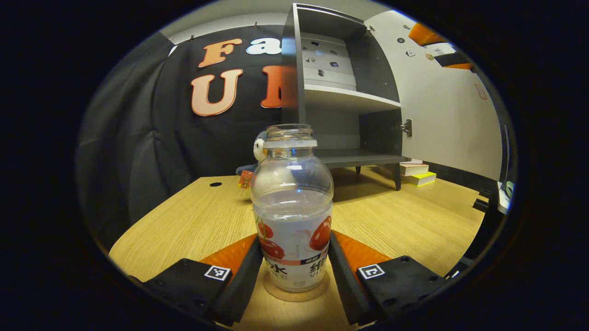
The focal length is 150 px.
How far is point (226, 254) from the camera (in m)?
0.087
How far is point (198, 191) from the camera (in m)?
0.492
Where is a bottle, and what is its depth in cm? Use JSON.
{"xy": [291, 194], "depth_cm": 9.4}
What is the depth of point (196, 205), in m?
0.374
